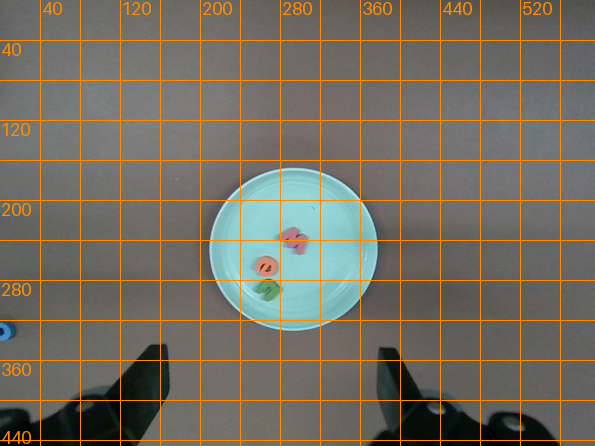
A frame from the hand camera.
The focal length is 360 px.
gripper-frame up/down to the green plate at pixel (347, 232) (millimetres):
up: 17
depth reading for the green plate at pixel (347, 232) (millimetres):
440
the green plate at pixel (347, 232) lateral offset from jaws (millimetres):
right: 71
